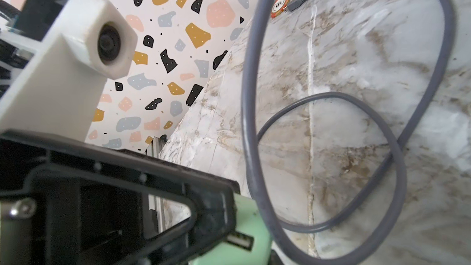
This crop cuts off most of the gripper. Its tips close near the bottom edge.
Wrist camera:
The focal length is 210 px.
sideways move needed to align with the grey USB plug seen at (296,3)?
9.4 centimeters right
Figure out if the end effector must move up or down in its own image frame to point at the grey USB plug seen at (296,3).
up
